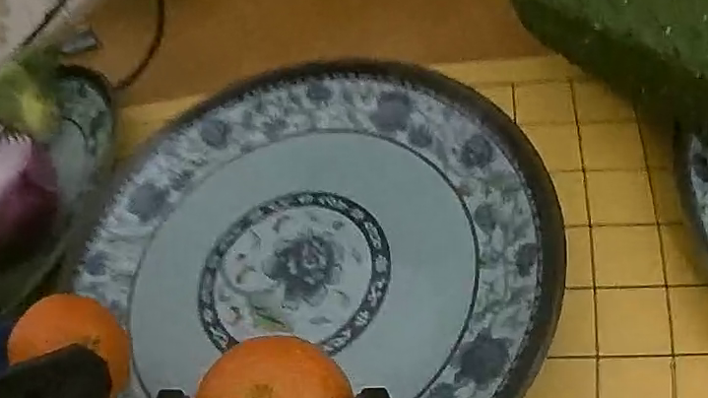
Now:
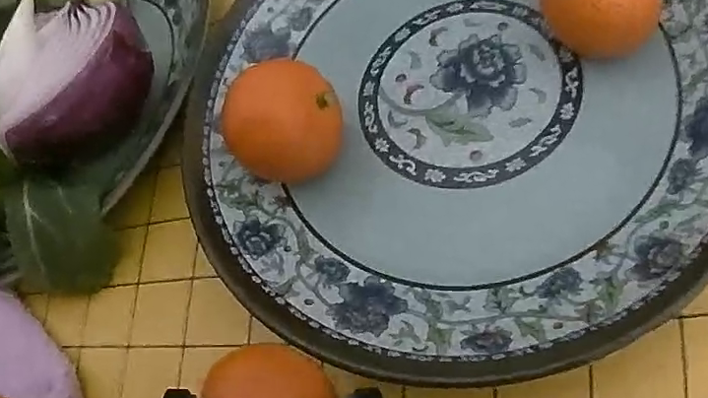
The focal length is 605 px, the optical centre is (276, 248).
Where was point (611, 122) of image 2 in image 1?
[397, 336]
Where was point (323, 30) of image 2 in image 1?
[196, 196]
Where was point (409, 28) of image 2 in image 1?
[262, 210]
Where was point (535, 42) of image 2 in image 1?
[358, 247]
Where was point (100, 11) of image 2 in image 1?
[20, 144]
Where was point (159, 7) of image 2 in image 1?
[83, 134]
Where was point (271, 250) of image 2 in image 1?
hidden
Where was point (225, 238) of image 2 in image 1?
hidden
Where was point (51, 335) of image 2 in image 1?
out of view
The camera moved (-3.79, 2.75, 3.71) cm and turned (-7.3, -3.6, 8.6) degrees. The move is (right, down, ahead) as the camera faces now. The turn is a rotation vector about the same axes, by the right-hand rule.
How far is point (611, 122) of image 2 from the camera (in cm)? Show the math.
Match in image 1: (397, 336)
Lens distortion: too large to triangulate
Depth ≈ 14.0 cm
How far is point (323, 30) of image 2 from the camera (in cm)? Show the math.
Match in image 1: (196, 196)
Lens distortion: too large to triangulate
Depth ≈ 20.0 cm
